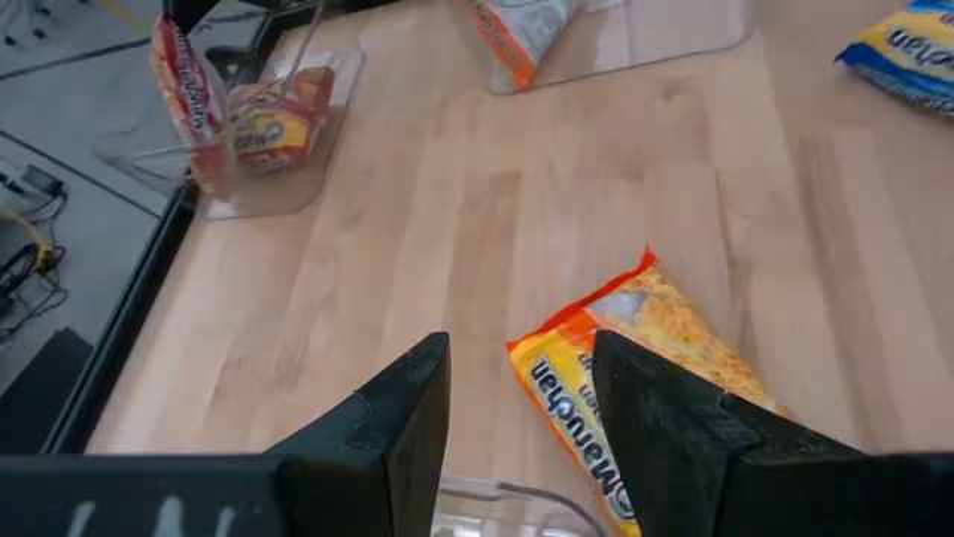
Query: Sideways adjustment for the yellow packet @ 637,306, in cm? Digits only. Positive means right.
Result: 7.8
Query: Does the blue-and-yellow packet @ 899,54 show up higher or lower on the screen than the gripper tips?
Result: higher
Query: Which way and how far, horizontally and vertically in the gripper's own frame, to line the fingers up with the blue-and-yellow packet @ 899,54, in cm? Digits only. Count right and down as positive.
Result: 25.6, -8.2
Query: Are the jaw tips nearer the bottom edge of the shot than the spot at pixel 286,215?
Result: yes
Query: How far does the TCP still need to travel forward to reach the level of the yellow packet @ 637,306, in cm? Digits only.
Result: 15.6
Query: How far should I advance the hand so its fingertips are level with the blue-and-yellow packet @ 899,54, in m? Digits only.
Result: 0.239
